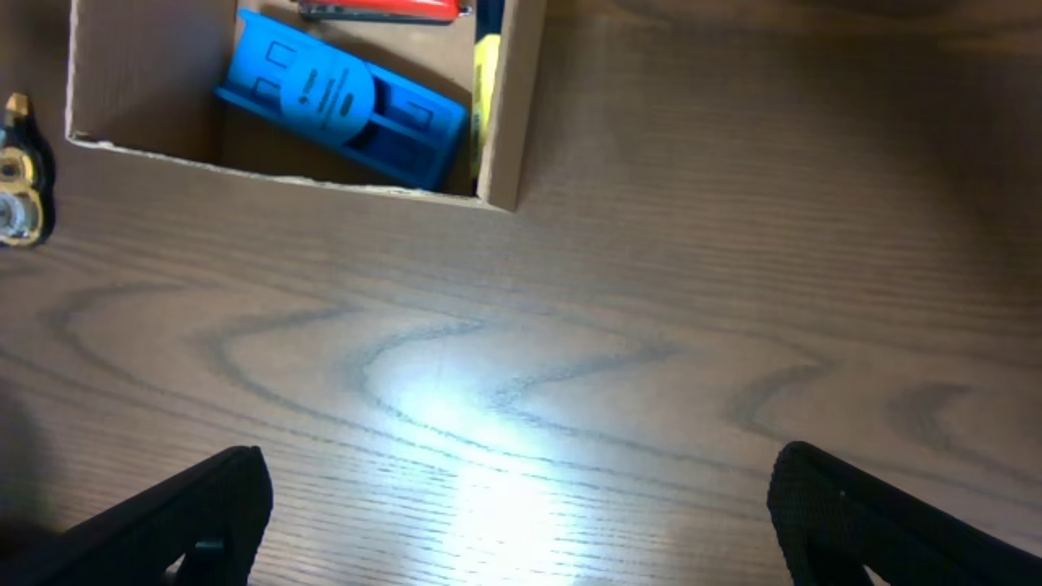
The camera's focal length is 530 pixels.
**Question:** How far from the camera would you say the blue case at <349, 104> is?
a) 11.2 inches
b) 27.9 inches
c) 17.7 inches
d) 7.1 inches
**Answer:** a

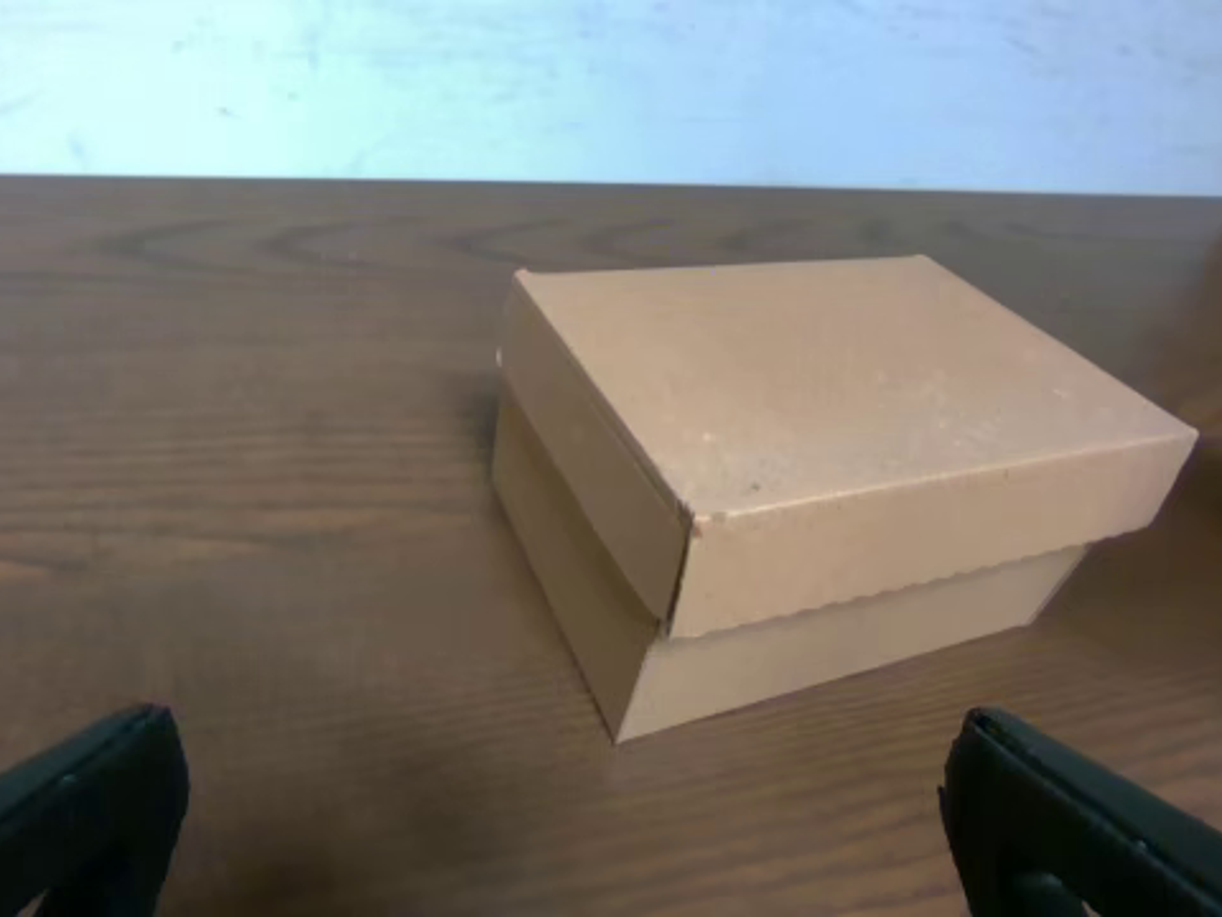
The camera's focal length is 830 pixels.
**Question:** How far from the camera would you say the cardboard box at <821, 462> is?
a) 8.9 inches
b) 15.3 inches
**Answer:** a

